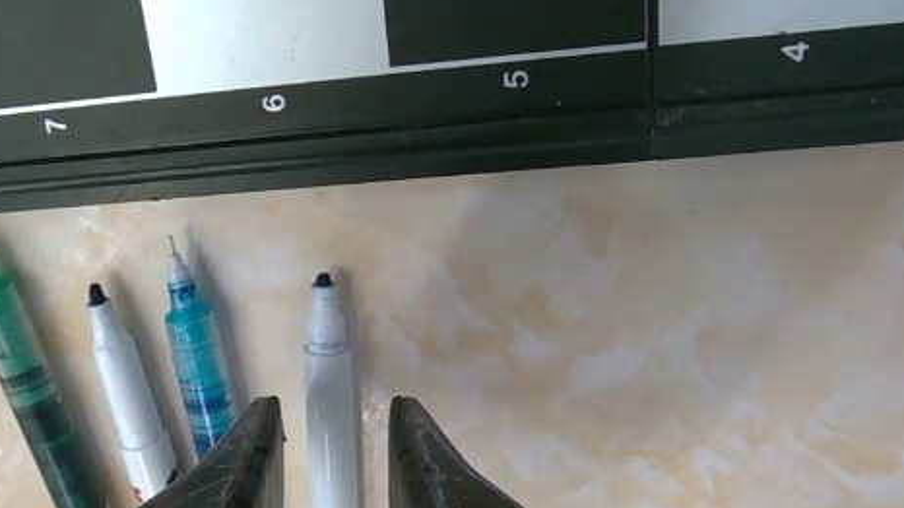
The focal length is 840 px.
(1) How far are you from the white pen at (328,472)? Measure from the fingertips. [m]
Solution: approx 0.018 m
